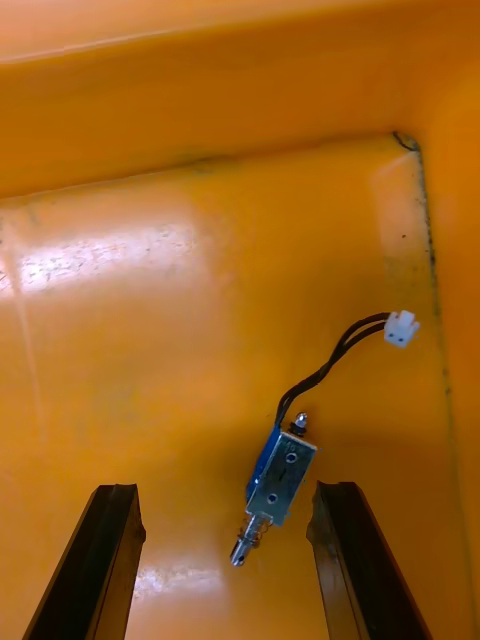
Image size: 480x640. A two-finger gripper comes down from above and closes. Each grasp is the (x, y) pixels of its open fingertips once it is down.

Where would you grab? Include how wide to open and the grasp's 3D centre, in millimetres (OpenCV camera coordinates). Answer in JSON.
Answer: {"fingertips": [[223, 455], [319, 492]], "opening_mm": 38, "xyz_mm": [15, 60, 143]}

